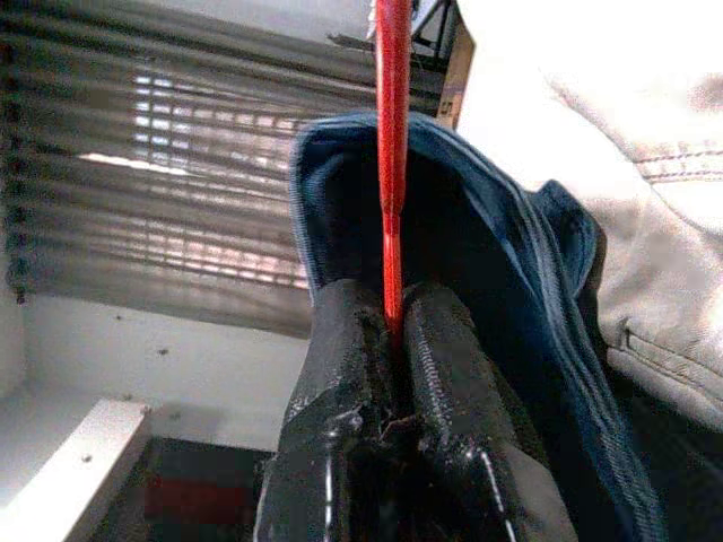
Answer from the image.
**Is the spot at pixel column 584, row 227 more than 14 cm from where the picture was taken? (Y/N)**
Y

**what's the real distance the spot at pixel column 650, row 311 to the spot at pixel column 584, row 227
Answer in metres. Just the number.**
0.07

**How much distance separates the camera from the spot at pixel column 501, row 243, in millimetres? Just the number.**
146

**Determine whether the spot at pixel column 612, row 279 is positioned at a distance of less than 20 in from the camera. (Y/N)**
Y

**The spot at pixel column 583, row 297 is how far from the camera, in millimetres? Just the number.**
228

